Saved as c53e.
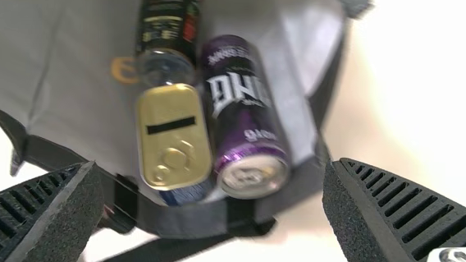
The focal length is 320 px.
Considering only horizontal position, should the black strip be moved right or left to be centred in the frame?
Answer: right
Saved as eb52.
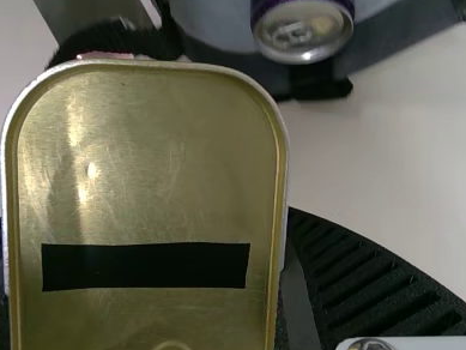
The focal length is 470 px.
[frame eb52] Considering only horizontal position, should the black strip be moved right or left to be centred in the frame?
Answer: right
